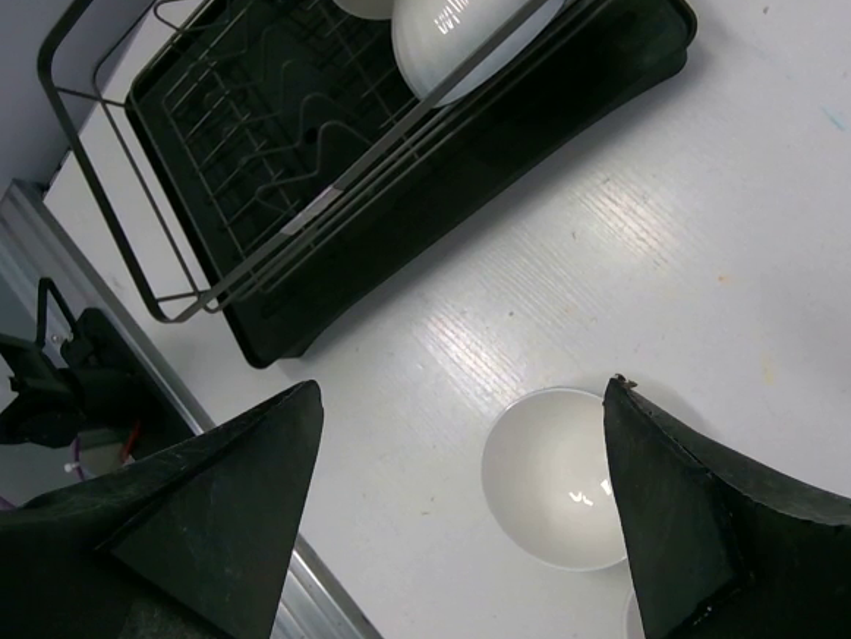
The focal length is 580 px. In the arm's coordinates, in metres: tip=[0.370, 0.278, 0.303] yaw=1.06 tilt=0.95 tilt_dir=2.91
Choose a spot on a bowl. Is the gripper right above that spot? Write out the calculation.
Bowl: pixel (545, 465)
Where the gripper would land: (619, 360)
Gap right in the picture ≈ -0.054 m
Gap up in the picture ≈ -0.079 m
Picture right, in the arm's axes = (cos(yaw), sin(yaw)) = (cos(1.06), sin(1.06)) = (0.489, 0.872)
Picture up, in the arm's axes = (-sin(yaw), cos(yaw)) = (-0.872, 0.489)
Move = gap right × picture right + gap up × picture up = -0.054 × (0.489, 0.872) + (-0.079) × (-0.872, 0.489) = (0.042, -0.086) m
Target = tip + move = (0.370, 0.278) + (0.042, -0.086) = (0.412, 0.192) m
Length of the move = √(0.042² + (-0.086)²) = 0.096 m
Lined up (within 0.02 m)? 0.096 ≥ 0.02, so no
